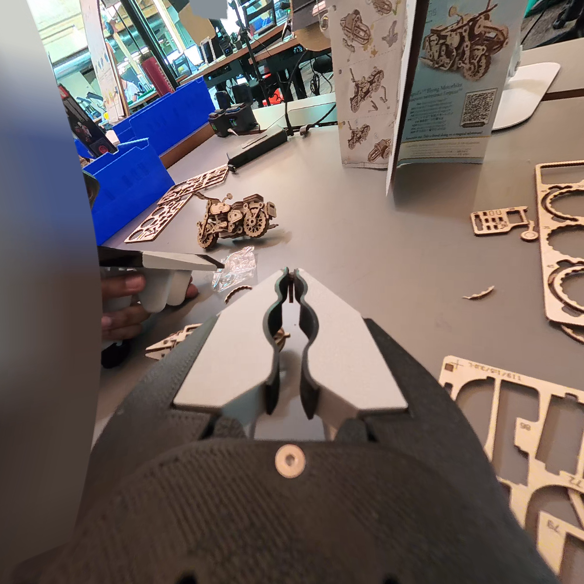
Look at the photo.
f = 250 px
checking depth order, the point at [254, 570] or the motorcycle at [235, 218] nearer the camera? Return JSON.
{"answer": "point at [254, 570]"}
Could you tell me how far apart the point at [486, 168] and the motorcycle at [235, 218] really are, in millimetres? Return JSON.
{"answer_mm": 273}
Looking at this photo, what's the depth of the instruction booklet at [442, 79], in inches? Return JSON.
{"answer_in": 9.4}
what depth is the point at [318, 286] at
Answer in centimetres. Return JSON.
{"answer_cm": 11.4}
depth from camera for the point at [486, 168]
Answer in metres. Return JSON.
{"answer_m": 0.245}
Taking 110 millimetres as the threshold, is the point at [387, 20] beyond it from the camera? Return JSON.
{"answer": true}
